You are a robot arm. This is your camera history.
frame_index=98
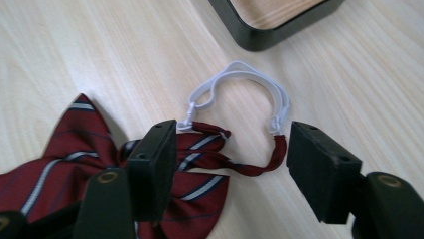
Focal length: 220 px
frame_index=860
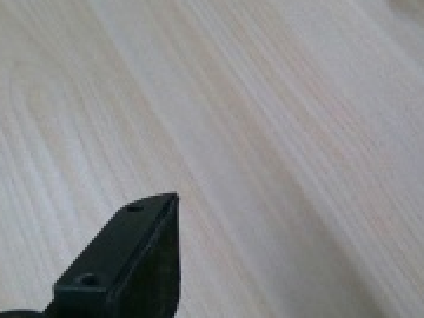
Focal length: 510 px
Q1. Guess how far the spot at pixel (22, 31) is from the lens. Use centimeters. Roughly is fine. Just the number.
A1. 22

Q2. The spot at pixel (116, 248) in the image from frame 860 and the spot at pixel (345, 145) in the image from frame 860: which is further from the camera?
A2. spot at pixel (345, 145) in the image from frame 860

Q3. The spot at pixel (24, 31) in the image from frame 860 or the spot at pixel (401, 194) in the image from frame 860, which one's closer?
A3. spot at pixel (401, 194) in the image from frame 860

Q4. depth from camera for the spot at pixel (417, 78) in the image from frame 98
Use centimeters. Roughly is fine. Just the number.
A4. 17

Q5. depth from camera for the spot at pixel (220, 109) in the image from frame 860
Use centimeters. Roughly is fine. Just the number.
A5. 18

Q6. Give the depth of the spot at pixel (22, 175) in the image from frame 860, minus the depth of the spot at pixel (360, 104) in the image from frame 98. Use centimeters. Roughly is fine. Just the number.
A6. 3

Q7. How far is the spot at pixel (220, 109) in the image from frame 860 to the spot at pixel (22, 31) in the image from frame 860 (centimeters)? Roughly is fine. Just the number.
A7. 9

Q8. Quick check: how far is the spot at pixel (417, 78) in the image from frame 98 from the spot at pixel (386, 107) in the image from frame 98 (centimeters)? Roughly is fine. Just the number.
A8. 4

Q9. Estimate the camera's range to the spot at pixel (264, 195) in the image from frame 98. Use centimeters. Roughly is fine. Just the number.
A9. 15

